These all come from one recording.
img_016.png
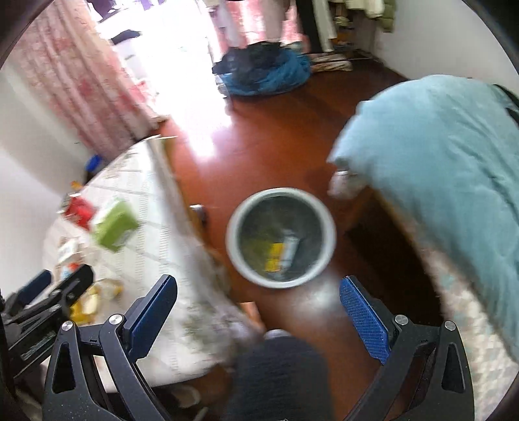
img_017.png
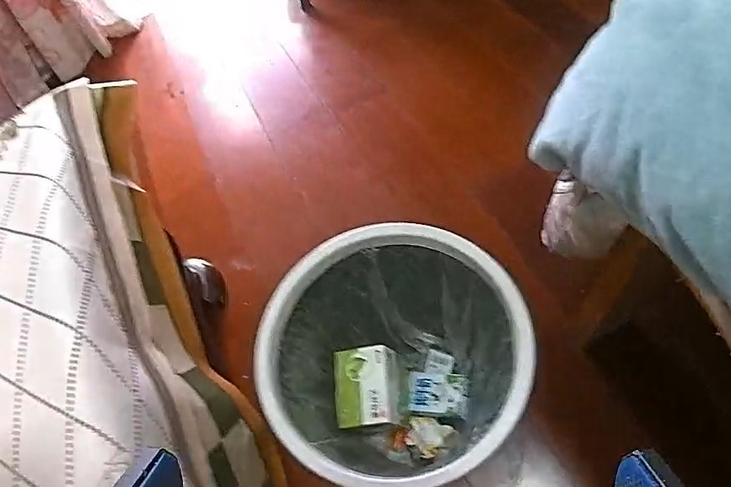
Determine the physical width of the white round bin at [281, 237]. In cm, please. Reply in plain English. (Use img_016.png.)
roughly 26.1 cm
